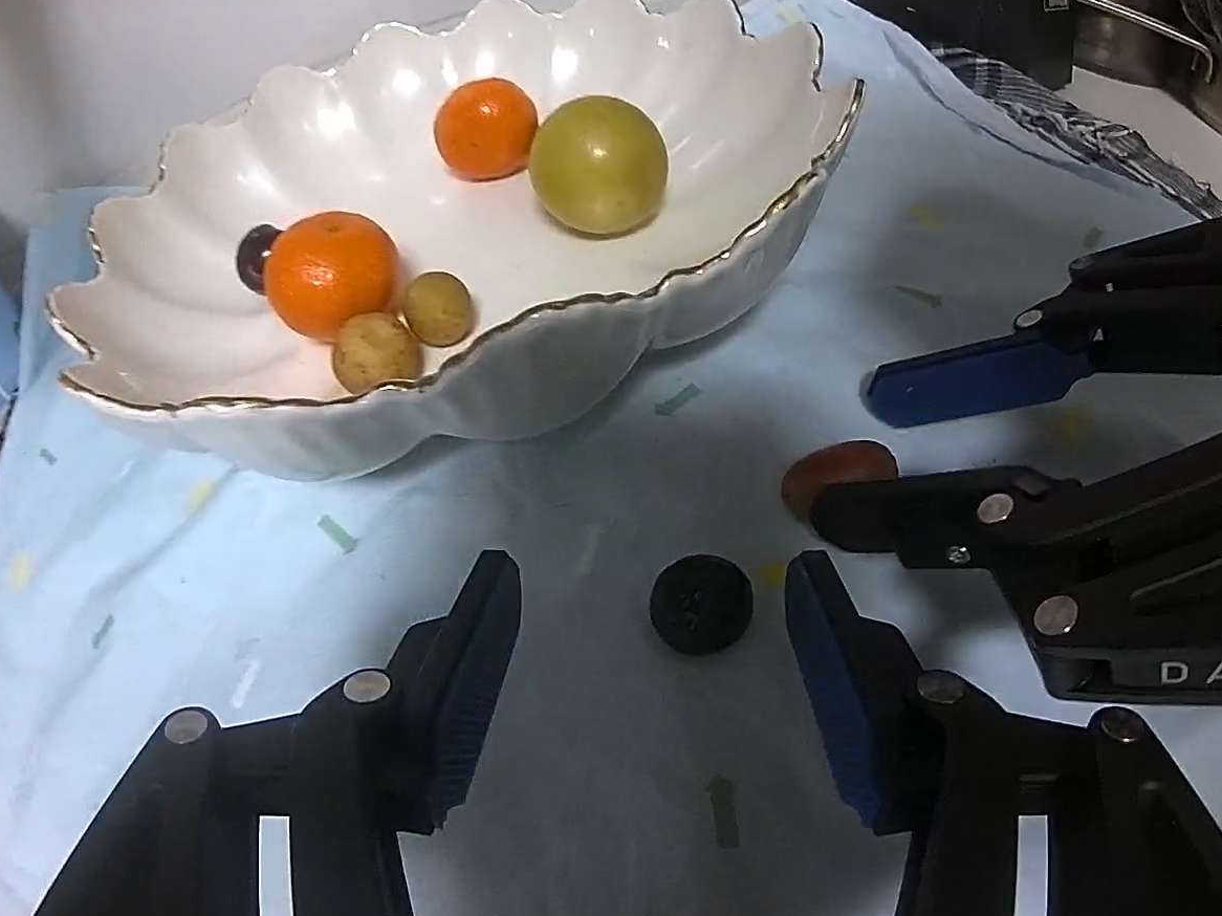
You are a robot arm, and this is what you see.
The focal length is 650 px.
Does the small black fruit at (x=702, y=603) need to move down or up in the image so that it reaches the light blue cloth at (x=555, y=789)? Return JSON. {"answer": "down"}
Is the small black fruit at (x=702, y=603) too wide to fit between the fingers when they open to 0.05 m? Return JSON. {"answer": false}
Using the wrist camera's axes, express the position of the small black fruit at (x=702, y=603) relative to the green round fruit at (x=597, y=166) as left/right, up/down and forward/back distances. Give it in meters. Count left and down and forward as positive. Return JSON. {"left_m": -0.028, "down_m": 0.119, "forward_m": -0.067}
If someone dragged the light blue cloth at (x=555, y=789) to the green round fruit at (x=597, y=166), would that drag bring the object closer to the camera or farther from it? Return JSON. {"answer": "farther"}
